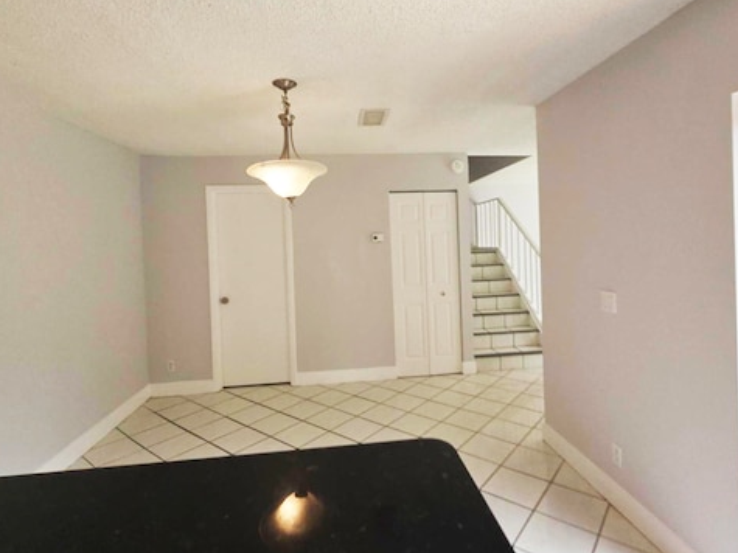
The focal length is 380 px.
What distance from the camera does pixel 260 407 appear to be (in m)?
3.65

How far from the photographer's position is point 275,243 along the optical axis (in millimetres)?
4096

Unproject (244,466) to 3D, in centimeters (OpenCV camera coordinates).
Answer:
(-26, 39, 85)

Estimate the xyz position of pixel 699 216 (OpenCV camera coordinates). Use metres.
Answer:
(1.37, -0.25, 1.52)

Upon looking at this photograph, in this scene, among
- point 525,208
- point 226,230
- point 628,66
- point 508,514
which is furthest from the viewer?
point 525,208

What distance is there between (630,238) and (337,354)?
299cm

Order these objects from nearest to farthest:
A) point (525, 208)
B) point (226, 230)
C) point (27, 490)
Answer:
point (27, 490) < point (226, 230) < point (525, 208)

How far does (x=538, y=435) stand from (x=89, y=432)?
334cm

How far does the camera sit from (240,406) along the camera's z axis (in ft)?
12.2

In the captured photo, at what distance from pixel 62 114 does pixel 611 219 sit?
3.53m

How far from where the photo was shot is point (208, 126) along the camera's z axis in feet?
9.59

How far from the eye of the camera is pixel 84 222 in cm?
300

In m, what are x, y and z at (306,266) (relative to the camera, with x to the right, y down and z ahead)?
(-0.64, -0.13, 4.07)

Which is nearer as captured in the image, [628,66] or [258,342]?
[628,66]

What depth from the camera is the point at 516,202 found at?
7.15 meters

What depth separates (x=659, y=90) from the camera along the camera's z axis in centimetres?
162

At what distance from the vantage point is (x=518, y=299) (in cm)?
519

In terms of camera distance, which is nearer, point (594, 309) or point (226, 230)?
point (594, 309)

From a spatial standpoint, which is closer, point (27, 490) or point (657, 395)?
point (27, 490)

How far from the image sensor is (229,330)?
4128 mm

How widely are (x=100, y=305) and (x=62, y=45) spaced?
210 cm

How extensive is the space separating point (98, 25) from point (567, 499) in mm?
3274

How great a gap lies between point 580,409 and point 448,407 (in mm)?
1267
